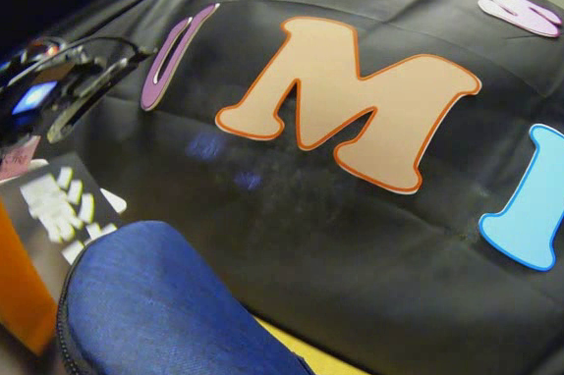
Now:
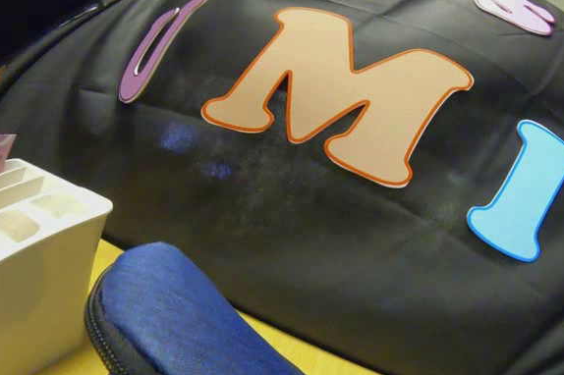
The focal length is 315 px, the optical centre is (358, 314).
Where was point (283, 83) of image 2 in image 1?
[292, 91]
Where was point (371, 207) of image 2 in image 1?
[382, 214]
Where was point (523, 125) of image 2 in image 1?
[535, 129]
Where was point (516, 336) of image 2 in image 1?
[531, 348]
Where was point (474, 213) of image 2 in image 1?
[486, 220]
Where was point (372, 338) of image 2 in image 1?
[382, 345]
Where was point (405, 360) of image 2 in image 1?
[415, 370]
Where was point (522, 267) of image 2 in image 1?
[537, 276]
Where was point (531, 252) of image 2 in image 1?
[546, 261]
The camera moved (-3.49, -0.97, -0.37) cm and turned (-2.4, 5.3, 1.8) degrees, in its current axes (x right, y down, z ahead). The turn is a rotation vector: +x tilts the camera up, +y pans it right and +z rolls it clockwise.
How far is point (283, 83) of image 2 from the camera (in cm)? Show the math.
Same point in image 1: (292, 91)
Lens distortion: too large to triangulate
Depth by eye ~ 36.1 cm
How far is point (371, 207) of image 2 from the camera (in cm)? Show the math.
Same point in image 1: (382, 214)
Lens distortion: too large to triangulate
Depth by eye ~ 47.5 cm
